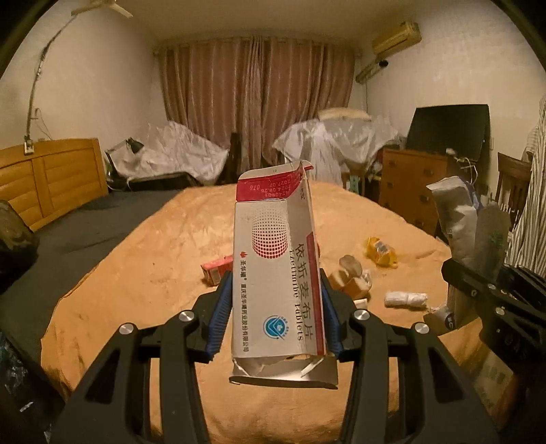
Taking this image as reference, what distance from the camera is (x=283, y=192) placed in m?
0.127

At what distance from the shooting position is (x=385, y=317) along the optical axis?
30.3cm

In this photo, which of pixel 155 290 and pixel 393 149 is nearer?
pixel 155 290

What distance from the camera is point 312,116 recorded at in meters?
2.418

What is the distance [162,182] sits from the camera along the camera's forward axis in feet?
5.030

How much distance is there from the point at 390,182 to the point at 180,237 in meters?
1.667

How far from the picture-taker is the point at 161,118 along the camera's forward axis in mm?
2172

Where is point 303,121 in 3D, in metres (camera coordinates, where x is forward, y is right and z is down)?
(2.426, 0.360, -1.329)

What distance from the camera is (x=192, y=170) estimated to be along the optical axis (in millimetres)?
1833

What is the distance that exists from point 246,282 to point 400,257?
52.3cm

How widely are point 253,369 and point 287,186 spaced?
0.104 meters

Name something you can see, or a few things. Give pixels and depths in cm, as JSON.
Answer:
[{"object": "torn pill box", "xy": [276, 270], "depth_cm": 10.6}, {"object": "bed", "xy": [143, 260], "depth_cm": 49.5}, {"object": "white roll", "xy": [406, 300], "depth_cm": 30.6}]

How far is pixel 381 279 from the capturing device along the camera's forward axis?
15.98 inches

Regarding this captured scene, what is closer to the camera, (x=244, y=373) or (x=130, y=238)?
(x=244, y=373)

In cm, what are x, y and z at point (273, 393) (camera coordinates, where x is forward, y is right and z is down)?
(18.7, -0.2, 20.0)

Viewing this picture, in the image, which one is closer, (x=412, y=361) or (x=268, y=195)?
(x=412, y=361)

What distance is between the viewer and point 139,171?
5.134 ft

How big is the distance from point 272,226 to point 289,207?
0.015 metres
